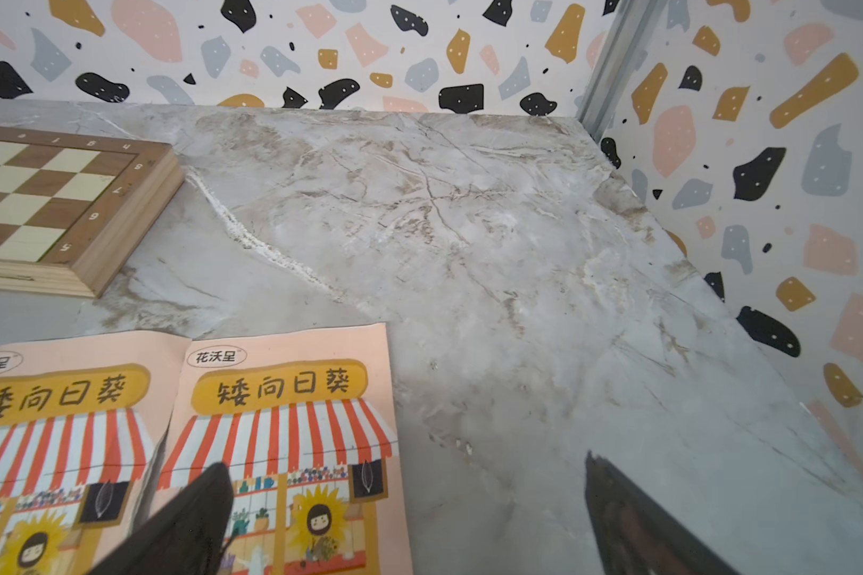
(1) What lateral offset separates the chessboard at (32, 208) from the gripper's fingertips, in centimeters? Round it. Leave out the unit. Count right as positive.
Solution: -24
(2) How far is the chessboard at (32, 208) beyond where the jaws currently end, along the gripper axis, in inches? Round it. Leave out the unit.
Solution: 6
